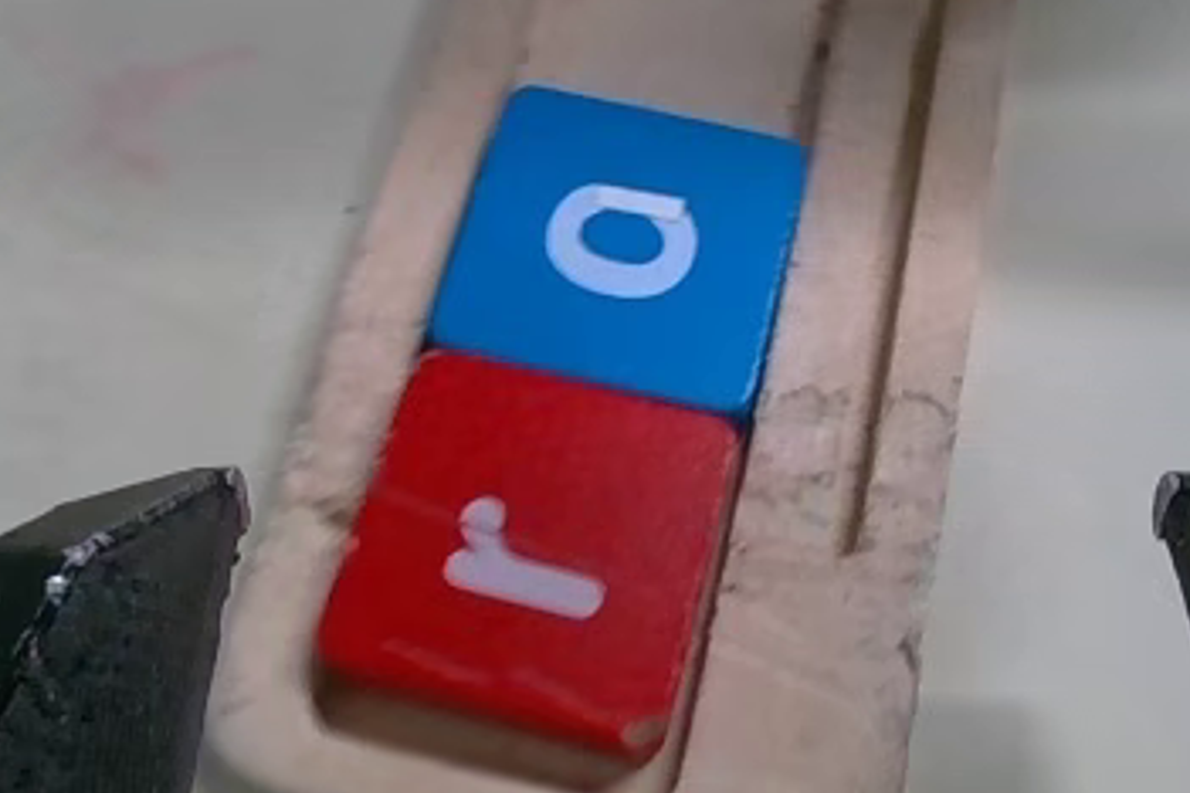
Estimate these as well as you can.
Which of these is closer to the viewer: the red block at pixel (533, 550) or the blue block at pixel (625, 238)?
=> red block
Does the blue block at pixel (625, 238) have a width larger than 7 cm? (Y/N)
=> N
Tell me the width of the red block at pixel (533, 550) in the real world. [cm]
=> 3.4
